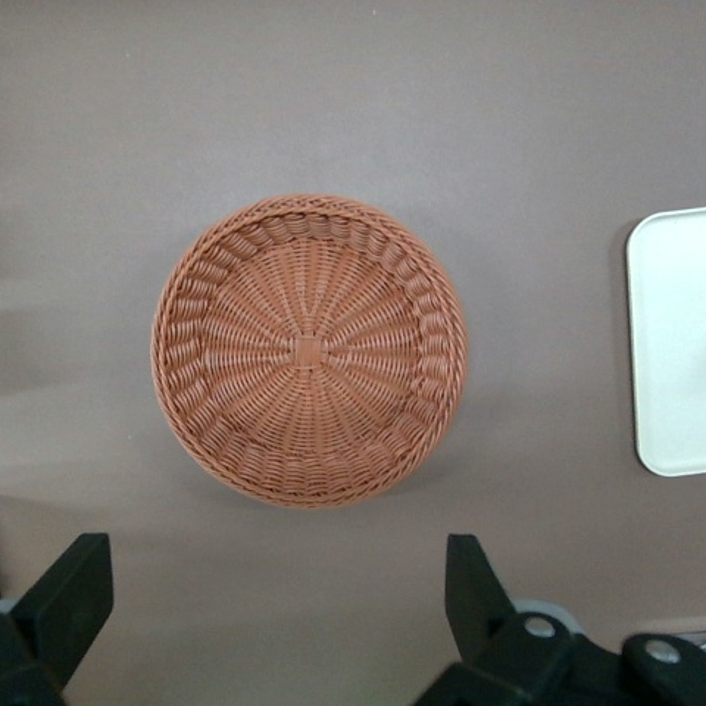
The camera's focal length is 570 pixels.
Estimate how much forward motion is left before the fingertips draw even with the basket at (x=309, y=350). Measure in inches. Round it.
16 in
